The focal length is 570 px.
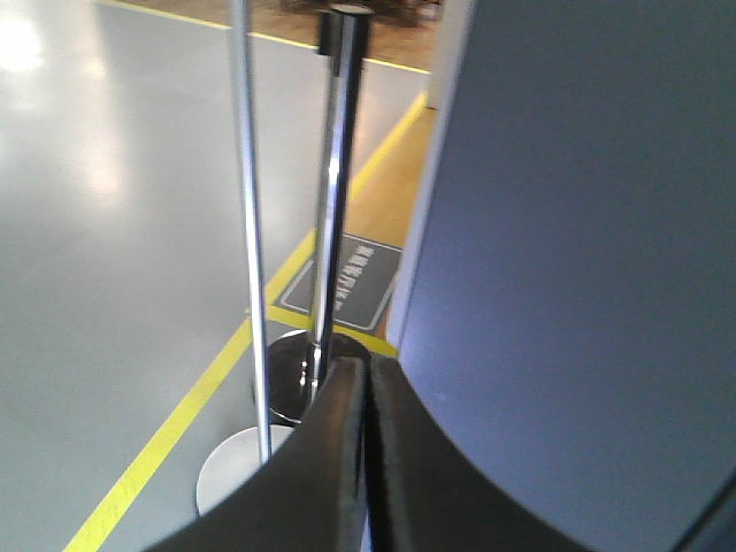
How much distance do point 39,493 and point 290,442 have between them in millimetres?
1263

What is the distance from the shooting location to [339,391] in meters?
0.100

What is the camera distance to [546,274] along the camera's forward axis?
45.7cm

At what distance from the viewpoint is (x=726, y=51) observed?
32.9 cm

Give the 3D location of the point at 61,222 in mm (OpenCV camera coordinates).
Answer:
(-970, -117, 1841)

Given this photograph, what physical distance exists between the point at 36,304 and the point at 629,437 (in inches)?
59.29

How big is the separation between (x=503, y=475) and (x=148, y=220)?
1.576 meters

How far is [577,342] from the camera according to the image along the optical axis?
0.485 metres

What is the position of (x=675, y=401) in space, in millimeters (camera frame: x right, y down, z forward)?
(262, 121, 489)

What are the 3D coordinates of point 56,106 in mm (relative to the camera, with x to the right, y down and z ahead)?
(-1328, -659, 2482)

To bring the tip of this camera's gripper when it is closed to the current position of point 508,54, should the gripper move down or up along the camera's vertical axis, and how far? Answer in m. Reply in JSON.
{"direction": "up", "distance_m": 0.161}

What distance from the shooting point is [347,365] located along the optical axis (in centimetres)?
12.2

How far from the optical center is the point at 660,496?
552mm

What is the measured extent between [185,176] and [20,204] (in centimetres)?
53.5

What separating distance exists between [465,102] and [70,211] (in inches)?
72.14

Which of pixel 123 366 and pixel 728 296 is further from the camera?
pixel 123 366

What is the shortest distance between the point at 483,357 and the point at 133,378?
3.345ft

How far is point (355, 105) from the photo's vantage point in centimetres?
84.2

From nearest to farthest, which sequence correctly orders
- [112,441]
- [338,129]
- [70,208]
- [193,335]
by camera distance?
[338,129]
[112,441]
[193,335]
[70,208]

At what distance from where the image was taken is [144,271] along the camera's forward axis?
164.4 centimetres

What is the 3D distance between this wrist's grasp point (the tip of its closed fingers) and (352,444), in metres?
0.035

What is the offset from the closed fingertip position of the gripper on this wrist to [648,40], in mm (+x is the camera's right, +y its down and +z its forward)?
(166, -159, 219)

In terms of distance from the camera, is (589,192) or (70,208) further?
(70,208)

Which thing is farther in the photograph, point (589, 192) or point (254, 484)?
point (589, 192)

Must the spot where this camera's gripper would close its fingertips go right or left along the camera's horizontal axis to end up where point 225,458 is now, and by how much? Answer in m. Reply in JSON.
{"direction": "left", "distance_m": 0.269}

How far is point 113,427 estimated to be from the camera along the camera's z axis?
1195 millimetres

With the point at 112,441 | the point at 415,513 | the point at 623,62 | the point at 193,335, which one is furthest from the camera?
the point at 193,335
